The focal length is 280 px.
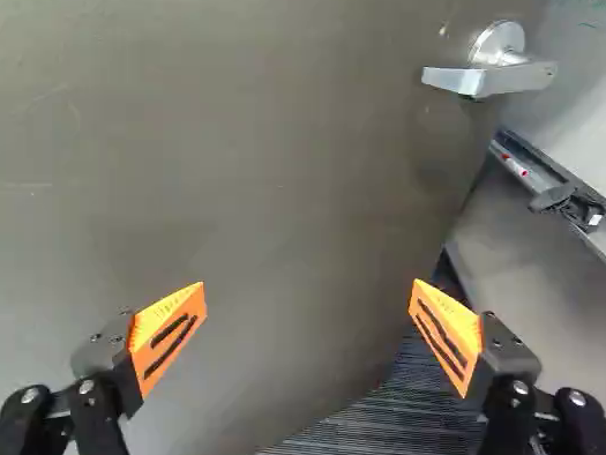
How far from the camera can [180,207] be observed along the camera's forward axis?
28.5 centimetres

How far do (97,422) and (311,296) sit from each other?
39.6 centimetres

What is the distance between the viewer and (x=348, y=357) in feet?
2.28

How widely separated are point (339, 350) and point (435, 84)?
57.2 cm

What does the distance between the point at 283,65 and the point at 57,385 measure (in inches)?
19.40

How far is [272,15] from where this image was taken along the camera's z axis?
0.714ft

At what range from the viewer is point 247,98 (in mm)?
248

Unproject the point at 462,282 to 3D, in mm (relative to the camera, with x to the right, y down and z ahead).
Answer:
(720, 249, 1246)

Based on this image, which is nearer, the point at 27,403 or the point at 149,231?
the point at 27,403

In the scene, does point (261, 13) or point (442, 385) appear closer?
point (261, 13)

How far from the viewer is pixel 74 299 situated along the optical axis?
300 mm

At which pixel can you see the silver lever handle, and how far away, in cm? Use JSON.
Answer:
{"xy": [487, 73], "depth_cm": 25.9}

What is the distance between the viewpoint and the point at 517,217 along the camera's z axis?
3.454 ft

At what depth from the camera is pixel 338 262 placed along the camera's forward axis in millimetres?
449

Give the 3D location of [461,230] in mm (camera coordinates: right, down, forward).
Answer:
(813, 15, 1416)

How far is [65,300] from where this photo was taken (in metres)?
0.30

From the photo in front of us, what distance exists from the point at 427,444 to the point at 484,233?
2.855ft

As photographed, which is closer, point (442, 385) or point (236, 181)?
point (236, 181)
